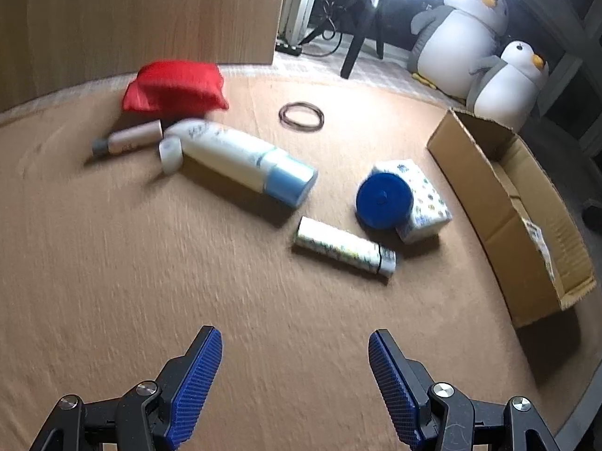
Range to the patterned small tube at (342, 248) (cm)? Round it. The depth is 21 cm.
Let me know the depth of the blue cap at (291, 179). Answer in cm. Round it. Approximately 21 cm.
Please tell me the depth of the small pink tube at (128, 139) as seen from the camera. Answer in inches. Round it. Approximately 9 in.
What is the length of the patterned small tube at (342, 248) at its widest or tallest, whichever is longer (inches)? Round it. Best guess, 3 in.
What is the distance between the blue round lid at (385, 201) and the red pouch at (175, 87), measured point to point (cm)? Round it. Roughly 22 cm in a straight line.
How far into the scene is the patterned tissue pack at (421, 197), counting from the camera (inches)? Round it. I'd estimate 9 in.
